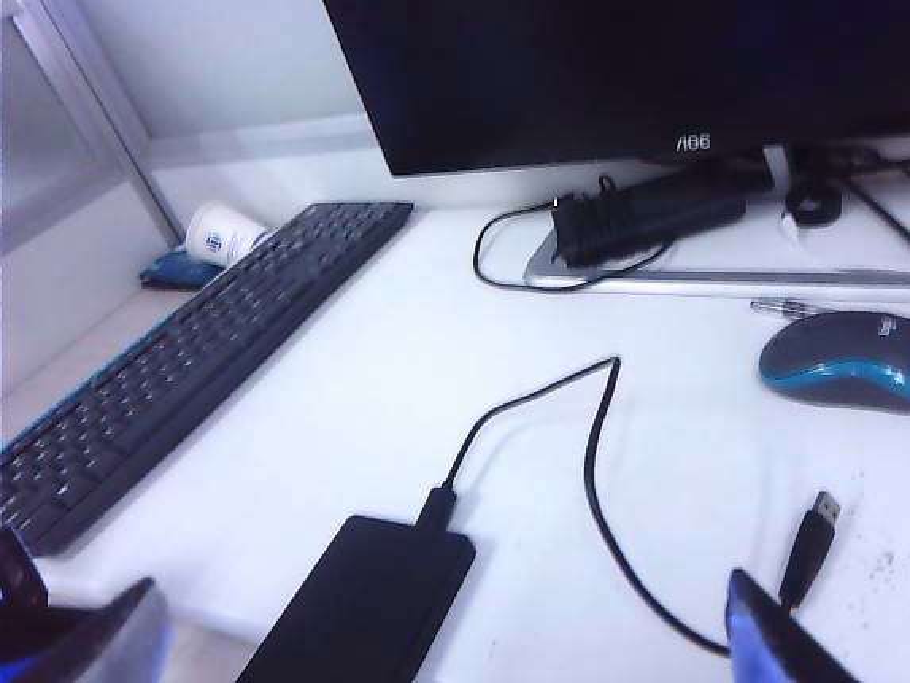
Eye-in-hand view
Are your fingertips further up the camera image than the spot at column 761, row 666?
Yes

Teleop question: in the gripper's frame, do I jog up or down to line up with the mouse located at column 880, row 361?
down

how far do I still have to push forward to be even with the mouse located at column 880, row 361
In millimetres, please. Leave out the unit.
236

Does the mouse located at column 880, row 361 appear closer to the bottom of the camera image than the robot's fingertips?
No

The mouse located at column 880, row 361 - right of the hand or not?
Yes

